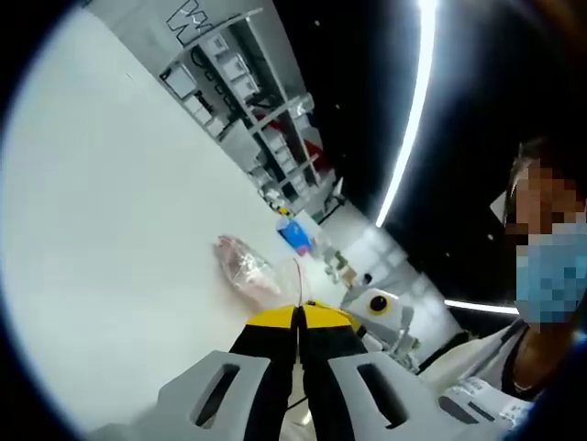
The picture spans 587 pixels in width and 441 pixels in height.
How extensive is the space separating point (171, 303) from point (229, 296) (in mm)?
65

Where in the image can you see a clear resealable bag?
[248, 269]

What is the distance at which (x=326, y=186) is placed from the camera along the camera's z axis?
536.0 centimetres

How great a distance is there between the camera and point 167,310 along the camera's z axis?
80 mm

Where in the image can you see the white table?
(110, 230)

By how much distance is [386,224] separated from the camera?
4.960 m

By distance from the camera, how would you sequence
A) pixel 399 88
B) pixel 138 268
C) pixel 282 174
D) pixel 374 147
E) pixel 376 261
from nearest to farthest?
pixel 138 268 → pixel 399 88 → pixel 374 147 → pixel 282 174 → pixel 376 261

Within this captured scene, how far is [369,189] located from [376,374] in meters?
4.993

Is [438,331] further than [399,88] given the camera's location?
Yes

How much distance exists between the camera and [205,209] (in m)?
0.243

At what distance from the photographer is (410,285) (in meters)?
4.437

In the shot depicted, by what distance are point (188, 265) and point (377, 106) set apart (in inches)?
121.12

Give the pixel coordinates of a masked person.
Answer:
(541,276)

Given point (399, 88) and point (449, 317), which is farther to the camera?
point (449, 317)

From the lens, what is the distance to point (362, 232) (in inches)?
210.48

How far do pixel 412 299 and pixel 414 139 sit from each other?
4266 mm

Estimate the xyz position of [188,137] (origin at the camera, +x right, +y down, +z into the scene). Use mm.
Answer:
(-314, -238, 463)

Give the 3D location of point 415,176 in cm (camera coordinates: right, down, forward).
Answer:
(204.4, -74.1, 285.3)

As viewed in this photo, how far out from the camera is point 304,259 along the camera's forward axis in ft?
2.405

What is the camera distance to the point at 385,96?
2.079 m
